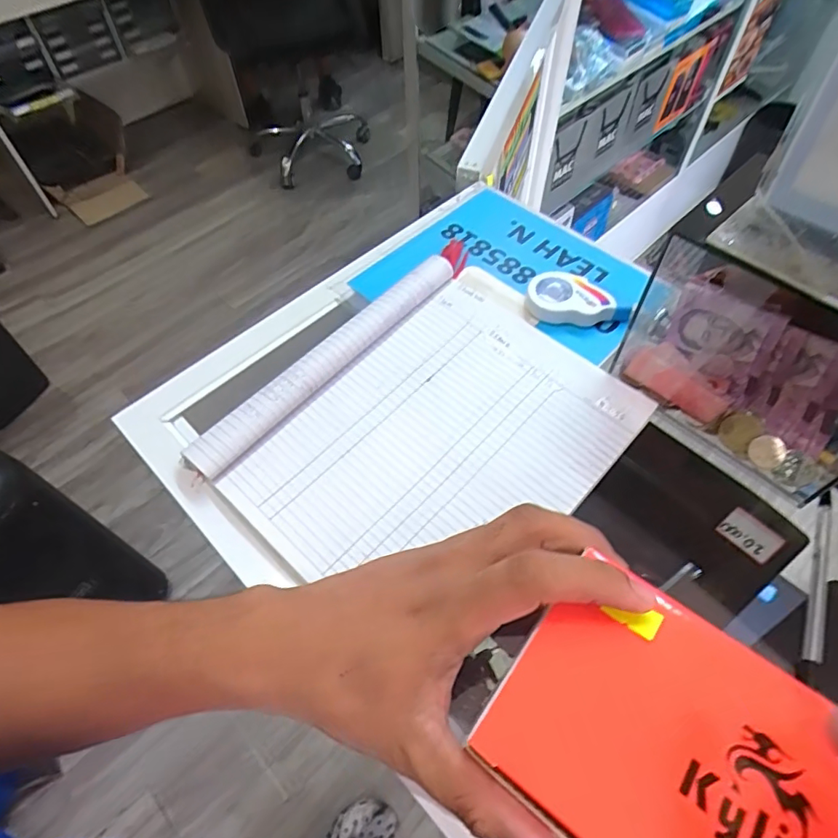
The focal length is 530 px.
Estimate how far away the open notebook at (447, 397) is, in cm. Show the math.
Edges: (276, 562), (559, 343)
Physical size ≈ 24.9 cm
Size in pixels = √((559 − 276)² + (562 − 343)²) = 358 px
Depth = focal length × physical size / size in pixels = 530 × 24.9 / 358 = 36.9 cm
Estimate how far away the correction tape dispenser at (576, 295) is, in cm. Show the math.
Edges: (524, 295), (616, 304)
Physical size ≈ 7.5 cm
Size in pixels = √((616 − 524)² + (304 − 295)²) = 92 px
Depth = focal length × physical size / size in pixels = 530 × 7.5 / 92 = 43.2 cm
